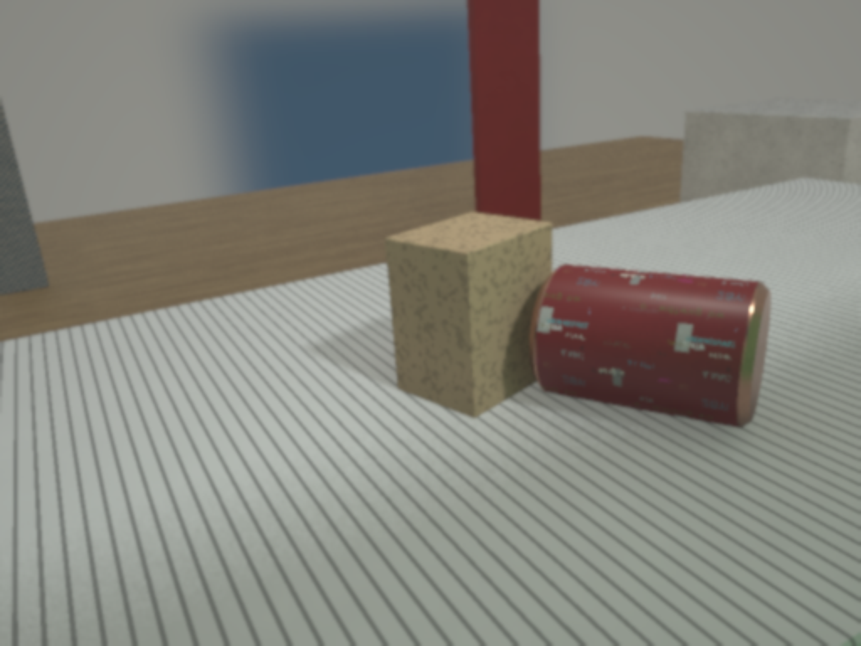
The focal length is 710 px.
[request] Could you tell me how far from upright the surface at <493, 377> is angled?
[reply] 0°
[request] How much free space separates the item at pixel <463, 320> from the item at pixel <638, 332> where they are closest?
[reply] 0.6 cm
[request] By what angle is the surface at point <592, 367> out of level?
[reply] 85°
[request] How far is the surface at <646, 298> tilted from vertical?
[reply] 57°
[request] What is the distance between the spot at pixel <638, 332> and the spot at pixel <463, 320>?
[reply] 8.8 cm
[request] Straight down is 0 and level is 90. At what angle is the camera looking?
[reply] 69°
